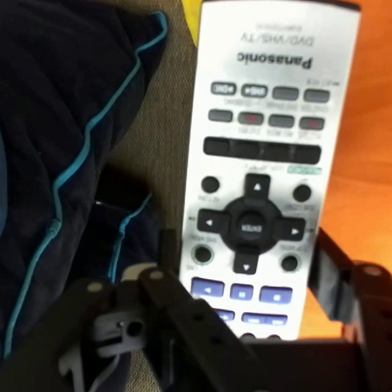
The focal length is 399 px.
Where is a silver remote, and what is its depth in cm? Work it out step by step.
Pixel: (253, 163)
Edges: (187, 159), (330, 172)
Apparent size = √((330 - 187)² + (172 - 159)²) = 144 px
True size ≈ 4.6 cm
Distance from the camera = focal length · true size / apparent size = 399 · 4.6 / 144 = 12.7 cm
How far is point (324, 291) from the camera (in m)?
0.142
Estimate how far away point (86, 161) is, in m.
0.287
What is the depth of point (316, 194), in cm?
13.2
